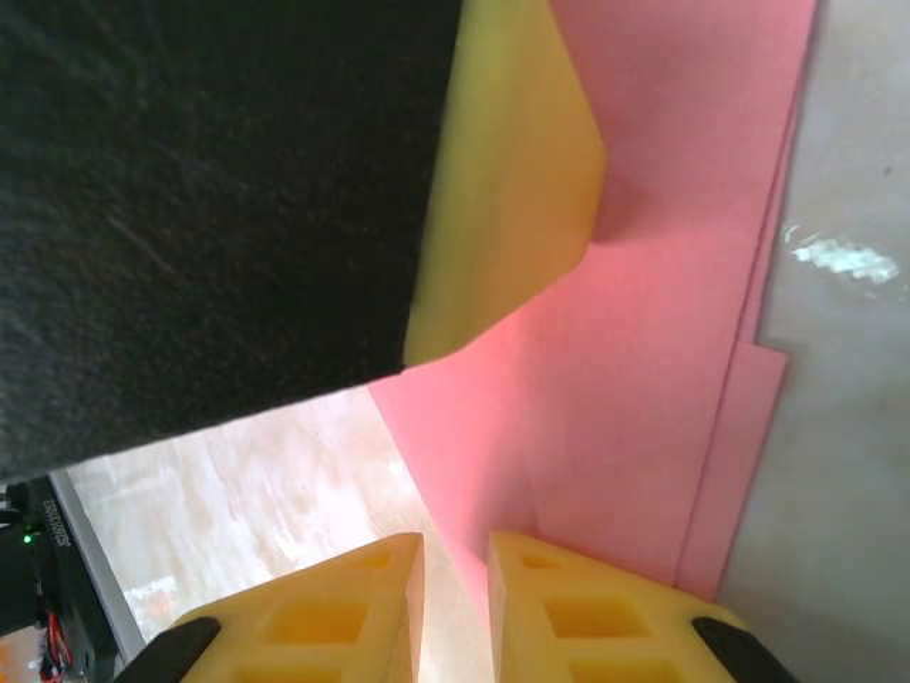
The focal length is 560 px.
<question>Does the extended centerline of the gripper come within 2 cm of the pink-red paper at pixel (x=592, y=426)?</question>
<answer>No.</answer>
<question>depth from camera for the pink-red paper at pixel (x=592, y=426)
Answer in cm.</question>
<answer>Looks like 8.2 cm.</answer>
